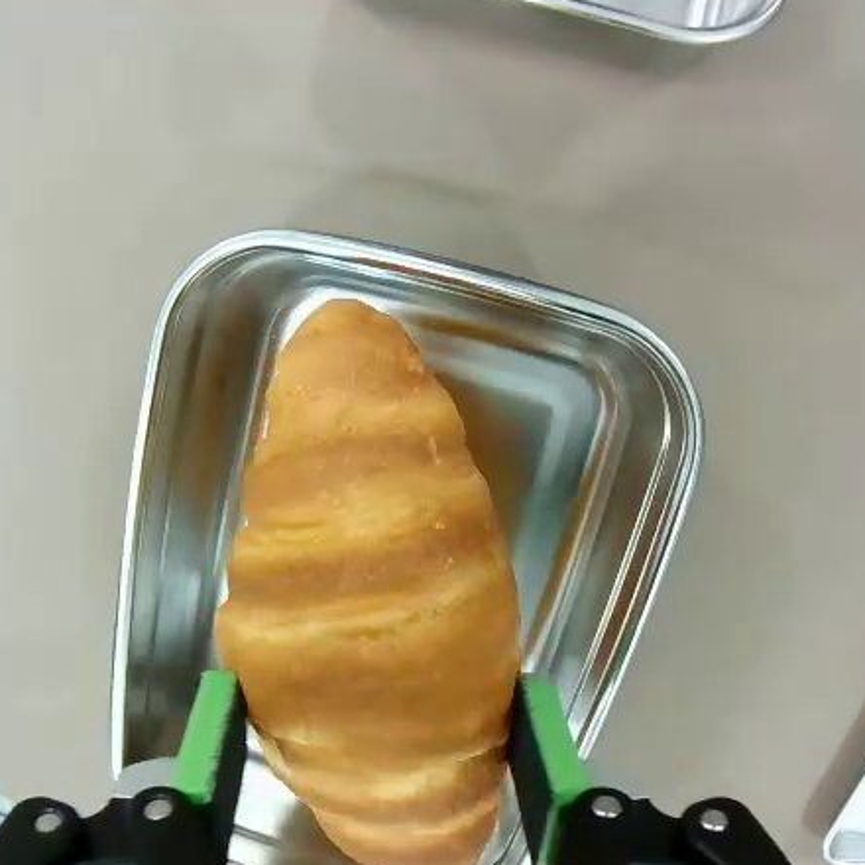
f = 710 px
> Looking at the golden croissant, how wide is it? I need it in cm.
5.3 centimeters.
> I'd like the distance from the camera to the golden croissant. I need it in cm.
11.8 centimeters.
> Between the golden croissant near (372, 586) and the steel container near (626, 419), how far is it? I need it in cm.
11.2 centimeters.
